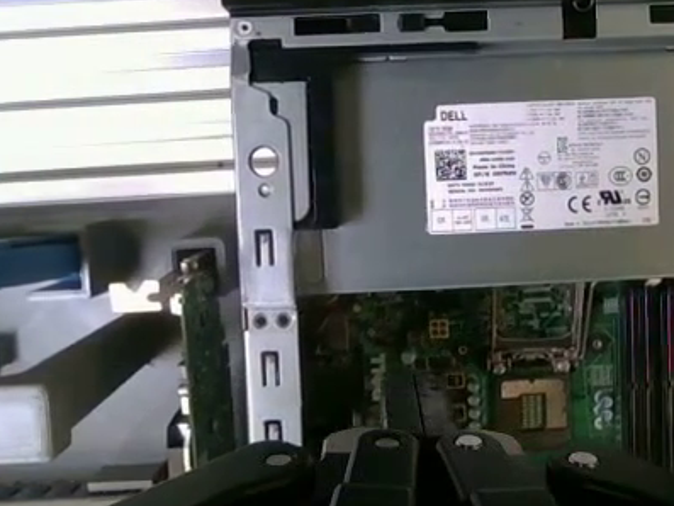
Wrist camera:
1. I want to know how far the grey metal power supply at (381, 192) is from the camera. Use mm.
220
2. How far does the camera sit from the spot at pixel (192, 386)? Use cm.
30.7
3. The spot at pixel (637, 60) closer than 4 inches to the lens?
No
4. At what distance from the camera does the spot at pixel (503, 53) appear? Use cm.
21.3
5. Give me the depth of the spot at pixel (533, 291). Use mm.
365
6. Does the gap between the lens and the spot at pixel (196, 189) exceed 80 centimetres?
No
